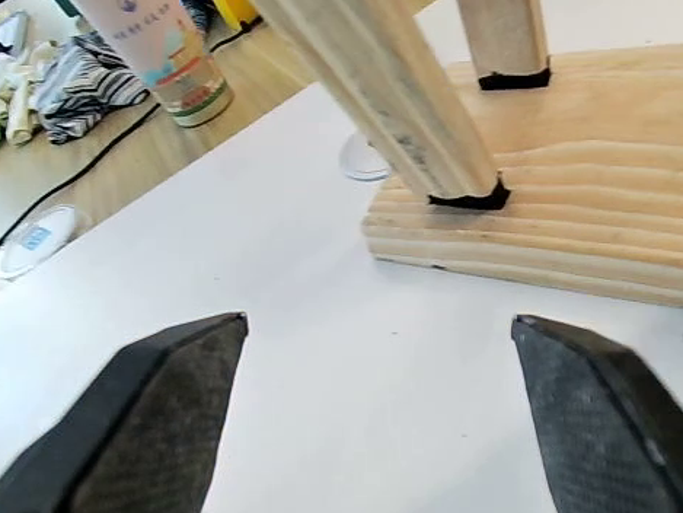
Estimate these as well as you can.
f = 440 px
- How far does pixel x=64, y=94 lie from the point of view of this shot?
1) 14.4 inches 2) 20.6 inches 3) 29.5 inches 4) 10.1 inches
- 2)
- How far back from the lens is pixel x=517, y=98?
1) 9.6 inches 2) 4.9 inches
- 1)
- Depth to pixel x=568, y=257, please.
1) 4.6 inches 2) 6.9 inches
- 2)
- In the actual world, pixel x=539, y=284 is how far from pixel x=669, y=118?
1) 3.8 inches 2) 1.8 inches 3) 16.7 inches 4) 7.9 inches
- 1)
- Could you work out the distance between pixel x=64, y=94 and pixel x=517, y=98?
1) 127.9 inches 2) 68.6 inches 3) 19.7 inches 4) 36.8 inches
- 3)
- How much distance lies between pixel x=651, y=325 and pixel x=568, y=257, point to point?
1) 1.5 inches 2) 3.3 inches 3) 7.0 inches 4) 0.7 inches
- 1)
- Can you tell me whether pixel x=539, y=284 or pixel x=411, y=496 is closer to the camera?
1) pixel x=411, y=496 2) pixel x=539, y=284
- 1)
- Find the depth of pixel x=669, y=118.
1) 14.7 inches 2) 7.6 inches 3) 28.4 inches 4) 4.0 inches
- 2)
